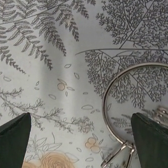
Which lies at the greater depth: the spot at (120, 101) or the spot at (51, 149)?

The spot at (51, 149)

How far is the spot at (2, 46) from where the picture was taken? Measure in centimeters. Round it.

19 centimeters

I need to know: is the spot at (124, 82) over 8.7 centimeters from the camera?

Yes

